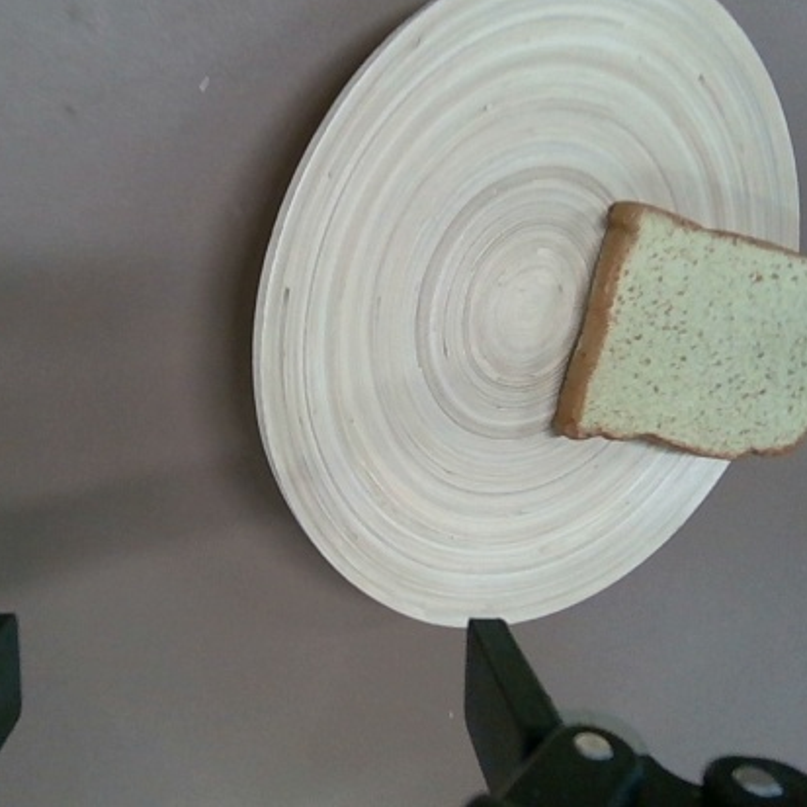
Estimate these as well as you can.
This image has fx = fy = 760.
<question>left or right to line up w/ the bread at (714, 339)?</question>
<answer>right</answer>
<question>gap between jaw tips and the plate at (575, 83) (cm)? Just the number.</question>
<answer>27.2</answer>
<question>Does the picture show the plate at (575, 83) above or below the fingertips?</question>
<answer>above</answer>
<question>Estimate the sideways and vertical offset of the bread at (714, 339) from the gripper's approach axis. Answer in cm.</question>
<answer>21.5 right and 4.8 up</answer>
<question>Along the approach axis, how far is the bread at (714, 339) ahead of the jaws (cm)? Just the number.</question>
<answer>20.8</answer>
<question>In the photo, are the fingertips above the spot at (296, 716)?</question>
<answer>yes</answer>
